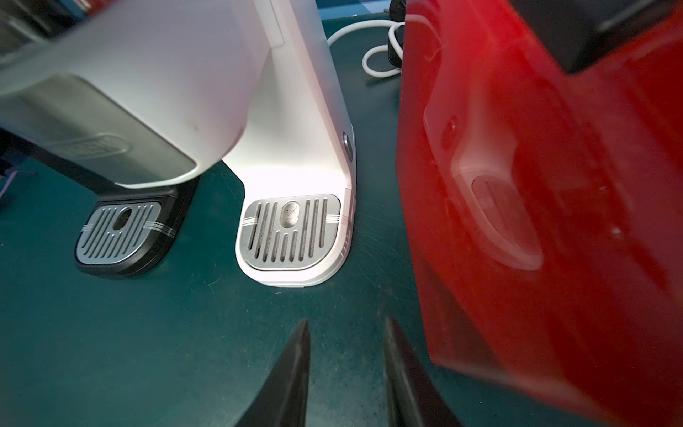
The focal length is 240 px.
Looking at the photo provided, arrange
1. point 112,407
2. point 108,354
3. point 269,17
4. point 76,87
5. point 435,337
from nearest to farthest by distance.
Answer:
point 76,87
point 269,17
point 435,337
point 112,407
point 108,354

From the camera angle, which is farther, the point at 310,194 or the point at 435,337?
the point at 310,194

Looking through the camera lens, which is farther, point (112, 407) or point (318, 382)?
point (112, 407)

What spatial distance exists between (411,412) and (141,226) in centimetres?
33.1

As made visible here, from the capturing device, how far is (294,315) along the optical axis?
0.22m

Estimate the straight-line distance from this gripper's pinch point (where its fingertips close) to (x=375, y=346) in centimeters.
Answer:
11.5

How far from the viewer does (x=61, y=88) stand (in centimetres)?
6.8

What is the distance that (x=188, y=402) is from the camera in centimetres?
20.3

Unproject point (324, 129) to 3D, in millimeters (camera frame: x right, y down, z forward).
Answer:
(-12, -59, 191)

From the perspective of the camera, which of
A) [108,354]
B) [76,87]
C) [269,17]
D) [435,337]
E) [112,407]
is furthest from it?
[108,354]

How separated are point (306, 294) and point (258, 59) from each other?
0.585 ft

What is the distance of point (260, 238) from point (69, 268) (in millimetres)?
276

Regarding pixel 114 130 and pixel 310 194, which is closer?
pixel 114 130

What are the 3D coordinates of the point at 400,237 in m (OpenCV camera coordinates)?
(0.058, 0.026, 0.230)

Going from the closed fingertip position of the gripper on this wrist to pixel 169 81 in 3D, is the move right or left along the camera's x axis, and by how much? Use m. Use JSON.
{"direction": "left", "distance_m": 0.058}

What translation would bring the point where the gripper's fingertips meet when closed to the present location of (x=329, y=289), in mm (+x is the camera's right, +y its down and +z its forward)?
(-10, 19, 127)

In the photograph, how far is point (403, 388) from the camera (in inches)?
2.77

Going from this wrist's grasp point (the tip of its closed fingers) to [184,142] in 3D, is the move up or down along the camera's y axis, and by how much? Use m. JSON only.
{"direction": "up", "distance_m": 0.073}

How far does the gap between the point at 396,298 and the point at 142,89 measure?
0.663 ft

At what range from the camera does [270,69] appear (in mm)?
152

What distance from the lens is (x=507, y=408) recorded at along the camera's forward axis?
0.523ft

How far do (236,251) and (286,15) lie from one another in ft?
0.63

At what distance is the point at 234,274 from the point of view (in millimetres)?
250

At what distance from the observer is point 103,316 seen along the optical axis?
0.26 metres

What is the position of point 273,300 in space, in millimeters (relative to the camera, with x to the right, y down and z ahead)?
(-64, 82, 228)

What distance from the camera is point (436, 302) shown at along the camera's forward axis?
196 mm
